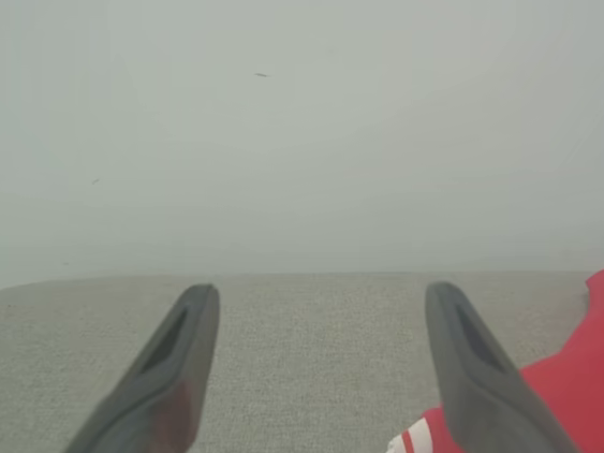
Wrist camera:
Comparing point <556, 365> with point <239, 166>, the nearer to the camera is point <556, 365>.
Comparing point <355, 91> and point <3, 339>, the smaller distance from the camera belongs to point <3, 339>.
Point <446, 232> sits sixty-five centimetres from the camera.
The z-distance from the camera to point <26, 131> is sixty-five centimetres.
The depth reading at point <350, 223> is sixty-five centimetres.
